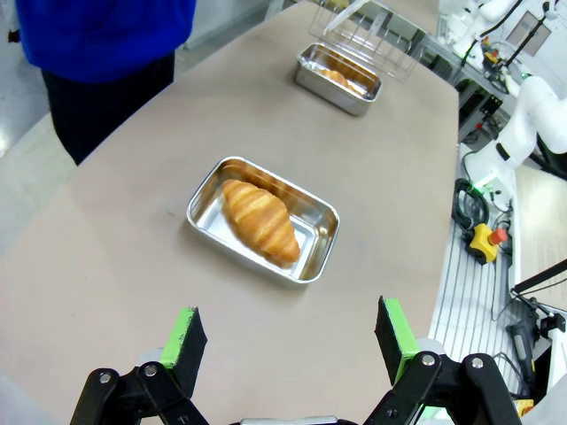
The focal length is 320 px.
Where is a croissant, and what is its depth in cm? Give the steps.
Pixel: (259, 216)
Edges: (242, 181), (282, 261)
Span in the image = √((282 - 242)² + (261 - 181)²) = 89 px
Real span ≈ 12.2 cm
Depth = focal length × real span / span in the image = 320 × 12.2 / 89 = 43.9 cm
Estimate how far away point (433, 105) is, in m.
0.79
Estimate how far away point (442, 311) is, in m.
0.65
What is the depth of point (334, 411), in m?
0.36
